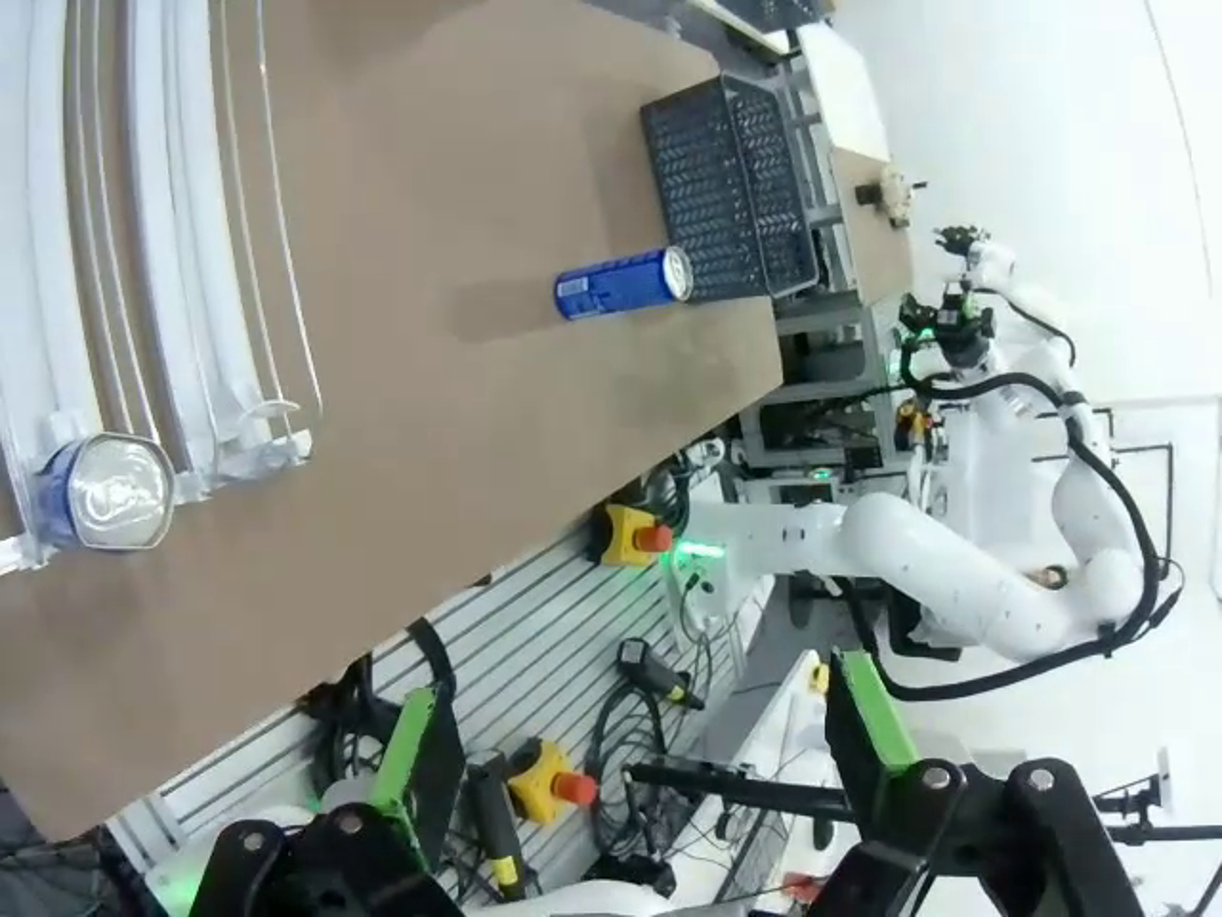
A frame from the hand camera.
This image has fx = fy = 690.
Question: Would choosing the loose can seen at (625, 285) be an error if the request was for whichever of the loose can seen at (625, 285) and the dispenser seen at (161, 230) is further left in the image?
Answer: yes

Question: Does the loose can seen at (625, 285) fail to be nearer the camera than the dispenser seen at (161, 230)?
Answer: yes

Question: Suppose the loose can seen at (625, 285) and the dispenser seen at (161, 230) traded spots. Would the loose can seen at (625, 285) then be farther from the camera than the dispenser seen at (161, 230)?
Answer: no

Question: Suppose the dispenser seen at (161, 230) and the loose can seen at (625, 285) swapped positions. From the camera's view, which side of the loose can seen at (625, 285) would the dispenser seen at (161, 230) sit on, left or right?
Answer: right

